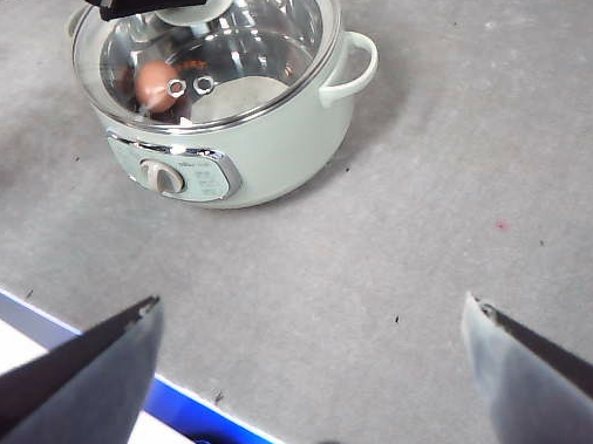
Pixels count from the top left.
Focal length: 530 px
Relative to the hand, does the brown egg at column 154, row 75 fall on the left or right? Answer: left
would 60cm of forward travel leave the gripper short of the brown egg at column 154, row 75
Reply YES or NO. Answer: NO
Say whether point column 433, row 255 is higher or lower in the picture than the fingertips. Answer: higher
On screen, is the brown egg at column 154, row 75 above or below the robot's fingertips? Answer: above
